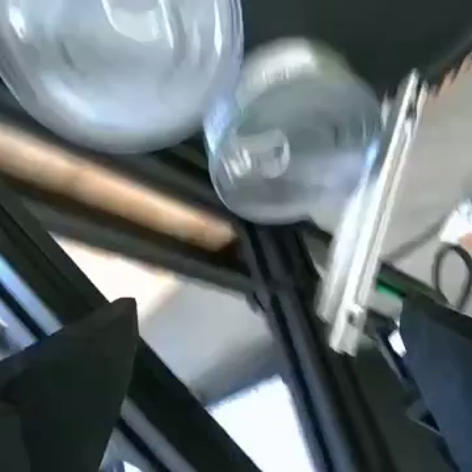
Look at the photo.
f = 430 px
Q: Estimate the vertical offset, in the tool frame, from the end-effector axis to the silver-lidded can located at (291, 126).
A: 3.8 cm up
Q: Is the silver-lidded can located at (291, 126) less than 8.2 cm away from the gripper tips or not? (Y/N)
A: N
